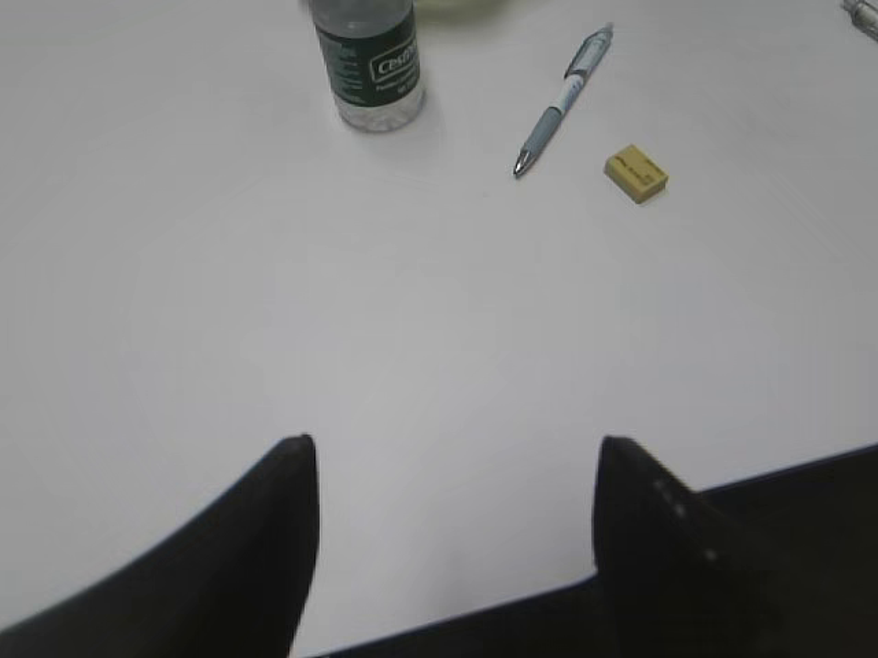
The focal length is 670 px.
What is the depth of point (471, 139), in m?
0.433
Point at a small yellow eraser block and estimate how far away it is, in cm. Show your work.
Position in the image: (629, 167)
Edge pixels: (616, 155), (656, 192)
Size in pixels = sqrt((656 - 616)^2 + (192 - 155)^2) = 54 px
Real size: about 3.3 cm
Depth = focal length * real size / size in pixels = 670 * 3.3 / 54 = 40.9 cm
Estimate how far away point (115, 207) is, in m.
0.419
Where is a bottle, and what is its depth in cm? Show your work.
Position in the image: (366, 34)
Edge pixels: (326, 68), (418, 57)
Size in pixels = sqrt((418 - 326)^2 + (68 - 57)^2) = 93 px
Real size: about 5.4 cm
Depth = focal length * real size / size in pixels = 670 * 5.4 / 93 = 38.9 cm
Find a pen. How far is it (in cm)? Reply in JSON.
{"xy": [596, 47], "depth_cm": 45.5}
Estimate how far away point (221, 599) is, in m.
0.075
